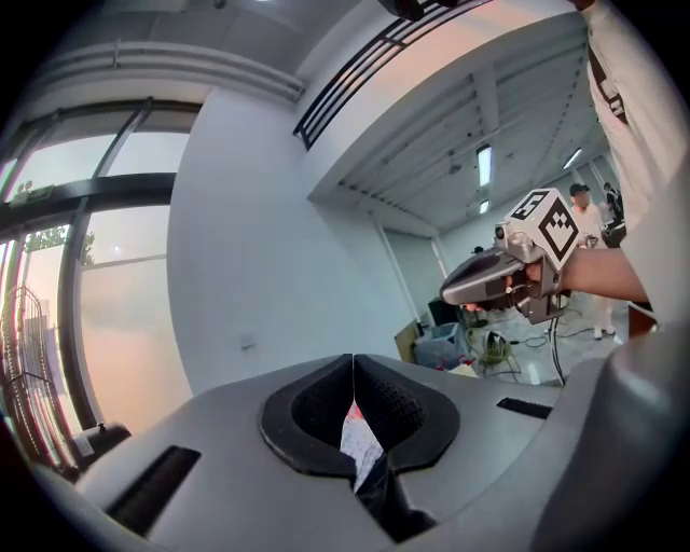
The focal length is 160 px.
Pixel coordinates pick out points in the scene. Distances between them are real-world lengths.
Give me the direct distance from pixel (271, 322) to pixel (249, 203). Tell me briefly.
As the crow flies, pixel (271, 322) to pixel (249, 203) is 0.93 m.
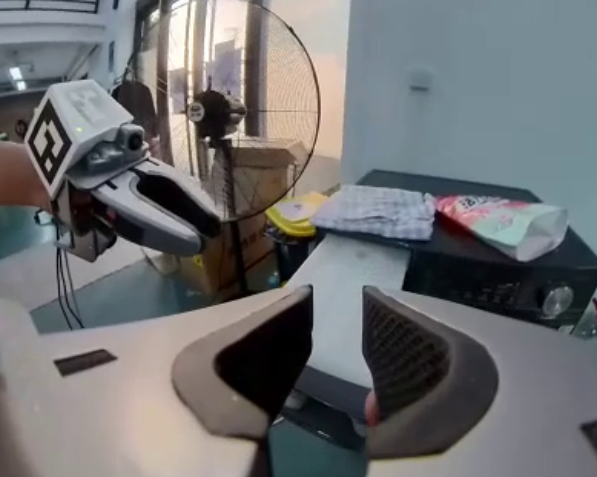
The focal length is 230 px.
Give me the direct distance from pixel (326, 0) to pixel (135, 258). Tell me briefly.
As the crow flies, pixel (326, 0) to pixel (135, 258) is 2.37 m.
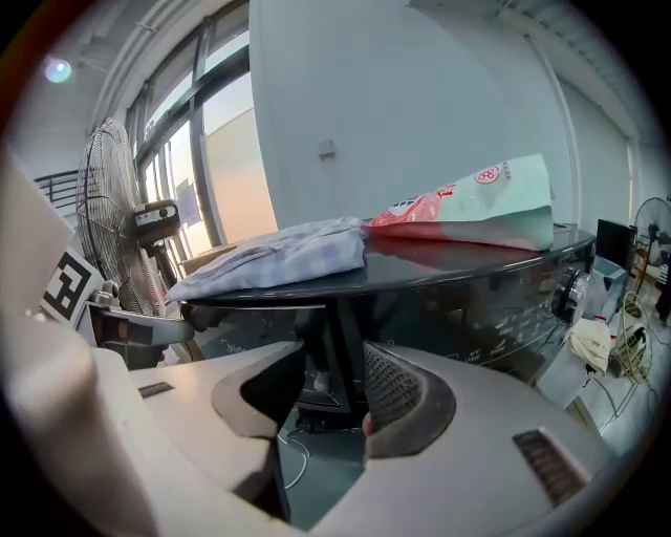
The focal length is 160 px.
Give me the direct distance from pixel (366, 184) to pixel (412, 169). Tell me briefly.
As the crow flies, pixel (366, 184) to pixel (412, 169) is 0.24 m.
